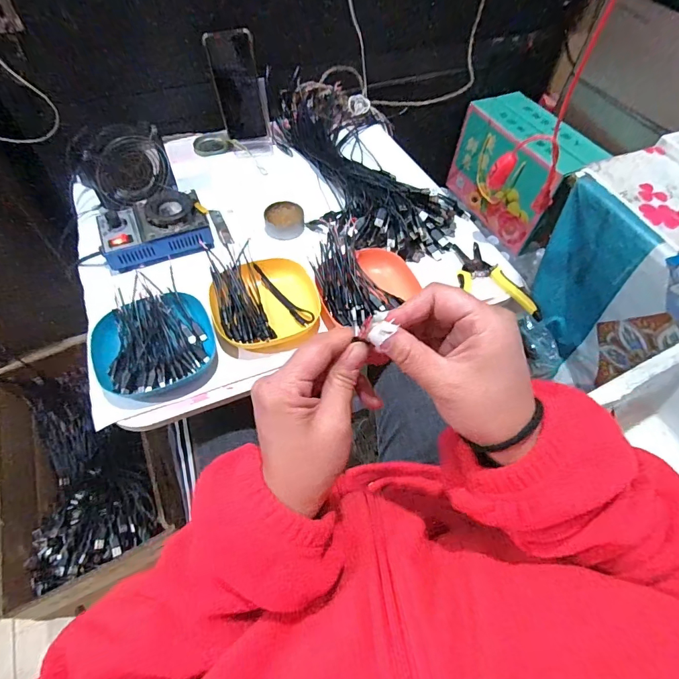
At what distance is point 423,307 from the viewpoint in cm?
25.4

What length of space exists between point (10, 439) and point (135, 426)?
50.4 cm

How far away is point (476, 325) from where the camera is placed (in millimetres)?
238

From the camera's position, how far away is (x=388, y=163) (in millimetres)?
756

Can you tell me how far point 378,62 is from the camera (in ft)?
2.999

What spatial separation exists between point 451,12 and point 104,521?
3.876ft

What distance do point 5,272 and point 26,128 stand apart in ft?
1.384

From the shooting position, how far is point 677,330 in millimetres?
659

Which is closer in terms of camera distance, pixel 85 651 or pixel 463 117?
pixel 85 651

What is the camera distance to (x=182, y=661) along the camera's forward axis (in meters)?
0.237

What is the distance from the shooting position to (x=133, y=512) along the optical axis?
2.286 feet

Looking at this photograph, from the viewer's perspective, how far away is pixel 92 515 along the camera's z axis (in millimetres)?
668

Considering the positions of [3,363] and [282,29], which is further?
[3,363]

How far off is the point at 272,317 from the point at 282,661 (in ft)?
1.259

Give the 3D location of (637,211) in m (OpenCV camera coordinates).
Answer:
(0.495, -0.213, 0.670)

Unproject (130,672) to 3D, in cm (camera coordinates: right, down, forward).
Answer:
(-12.6, 20.1, 24.3)

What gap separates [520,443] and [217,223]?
0.566 m

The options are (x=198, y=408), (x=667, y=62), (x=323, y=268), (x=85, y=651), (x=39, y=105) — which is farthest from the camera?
(x=667, y=62)

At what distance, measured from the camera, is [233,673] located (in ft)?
0.739

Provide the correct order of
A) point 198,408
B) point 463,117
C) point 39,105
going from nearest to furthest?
point 198,408, point 39,105, point 463,117

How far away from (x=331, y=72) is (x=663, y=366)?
2.530 ft

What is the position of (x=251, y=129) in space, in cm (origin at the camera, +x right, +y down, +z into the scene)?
(-16.8, -39.8, 76.6)

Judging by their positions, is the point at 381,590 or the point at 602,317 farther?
the point at 602,317
